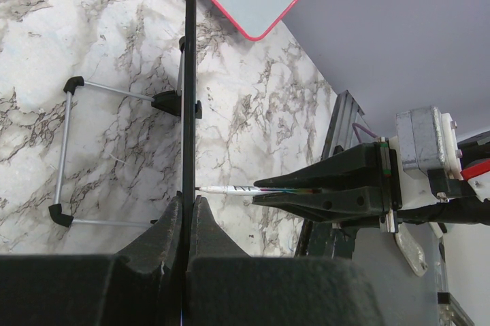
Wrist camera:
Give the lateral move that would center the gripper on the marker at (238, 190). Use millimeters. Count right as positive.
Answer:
44
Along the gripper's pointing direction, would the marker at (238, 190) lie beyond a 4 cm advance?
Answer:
yes
